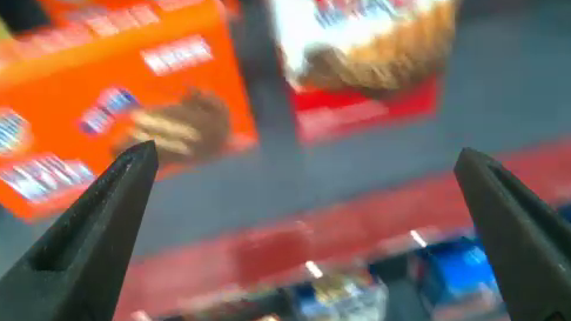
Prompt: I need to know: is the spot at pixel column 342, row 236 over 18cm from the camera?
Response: Yes

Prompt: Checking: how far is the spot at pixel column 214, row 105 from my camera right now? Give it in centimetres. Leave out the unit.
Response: 24.1

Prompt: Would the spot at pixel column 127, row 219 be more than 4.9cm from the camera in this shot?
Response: Yes

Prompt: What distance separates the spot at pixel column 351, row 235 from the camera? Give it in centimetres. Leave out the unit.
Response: 24.7

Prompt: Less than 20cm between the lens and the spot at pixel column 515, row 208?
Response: Yes

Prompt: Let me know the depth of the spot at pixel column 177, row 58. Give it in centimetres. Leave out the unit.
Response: 21.2

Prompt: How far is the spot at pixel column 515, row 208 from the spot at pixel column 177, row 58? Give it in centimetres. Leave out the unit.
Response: 17.6

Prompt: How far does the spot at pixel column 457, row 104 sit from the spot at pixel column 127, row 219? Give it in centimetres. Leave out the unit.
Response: 25.4

